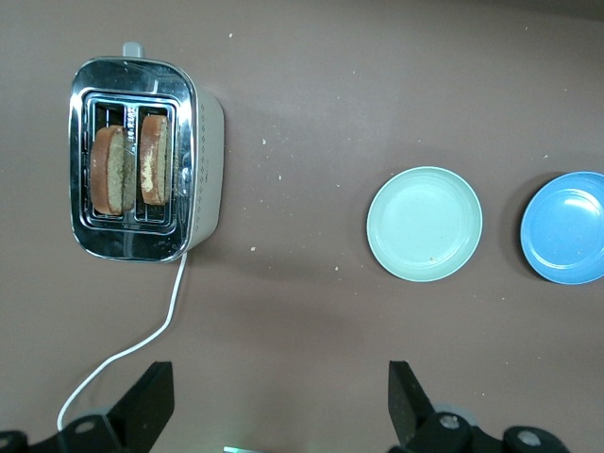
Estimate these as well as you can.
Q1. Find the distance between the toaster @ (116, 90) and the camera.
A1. 42.6 centimetres

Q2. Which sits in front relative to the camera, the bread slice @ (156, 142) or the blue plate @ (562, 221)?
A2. The bread slice

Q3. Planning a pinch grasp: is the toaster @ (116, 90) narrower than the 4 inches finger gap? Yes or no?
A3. No

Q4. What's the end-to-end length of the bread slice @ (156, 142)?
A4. 10.0 centimetres

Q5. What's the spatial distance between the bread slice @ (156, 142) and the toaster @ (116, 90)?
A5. 9.4 centimetres

